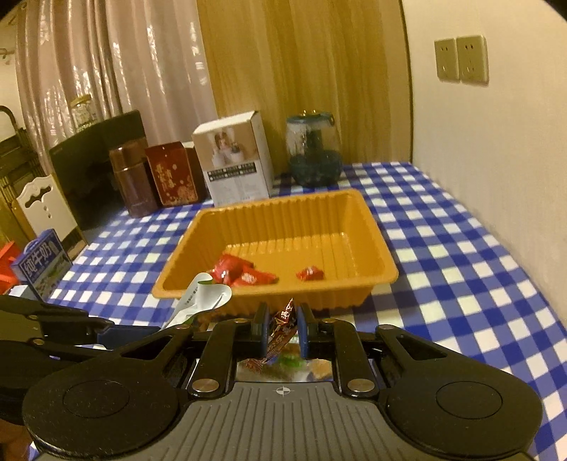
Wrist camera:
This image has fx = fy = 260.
Camera-to-surface at (350, 311) range?
Answer: roughly 11.7 in
Camera-to-surface at (268, 100) range?
Answer: roughly 22.9 in
Camera-to-surface at (149, 85) range?
Answer: roughly 48.3 in
Camera-to-surface at (115, 171) range?
Answer: roughly 21.9 in
